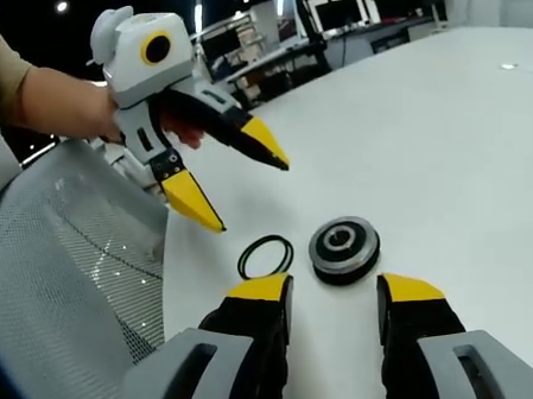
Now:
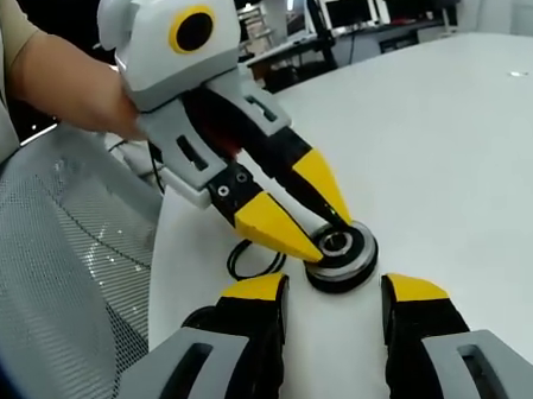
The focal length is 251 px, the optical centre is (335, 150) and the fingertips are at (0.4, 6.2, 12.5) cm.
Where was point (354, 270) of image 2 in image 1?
[358, 262]
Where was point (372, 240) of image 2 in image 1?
[373, 234]
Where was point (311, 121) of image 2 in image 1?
[307, 125]
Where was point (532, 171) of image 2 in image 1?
[527, 162]
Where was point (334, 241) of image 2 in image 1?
[338, 237]
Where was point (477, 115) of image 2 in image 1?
[472, 111]
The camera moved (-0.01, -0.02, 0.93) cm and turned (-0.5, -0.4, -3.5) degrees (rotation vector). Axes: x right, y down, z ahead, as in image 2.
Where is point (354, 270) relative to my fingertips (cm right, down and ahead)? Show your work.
Match in image 1: (358, 262)
Lens distortion: small
Without the rotation = (358, 262) rotated by (0.5, 0.4, 3.5) degrees = (353, 261)
Parallax in y = 261 - 270 = -9 px, too small to triangulate
Depth ≈ 11.9 cm
Right of the camera ≈ 1.0 cm
Down from the camera ≈ 6.2 cm
From the fingertips = (right, down, depth) - fingertips = (1.0, 6.2, 11.9) - (0.4, 6.2, 12.5) = (0.6, 0.0, -0.6) cm
Would closing now pinch that exact spot? yes
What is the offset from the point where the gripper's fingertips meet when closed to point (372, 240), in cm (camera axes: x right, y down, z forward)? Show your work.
Match in image 1: (373, 234)
Lens distortion: small
Without the rotation = (373, 234) rotated by (0.5, 0.4, 3.5) degrees = (370, 234)
Parallax in y = 234 - 240 = -6 px, too small to triangulate
Depth ≈ 13.3 cm
Right of the camera ≈ 2.1 cm
Down from the camera ≈ 5.1 cm
From the fingertips = (right, down, depth) - fingertips = (2.1, 5.1, 13.3) - (0.4, 6.2, 12.5) = (1.7, -1.1, 0.8) cm
Would closing now pinch that exact spot? maybe
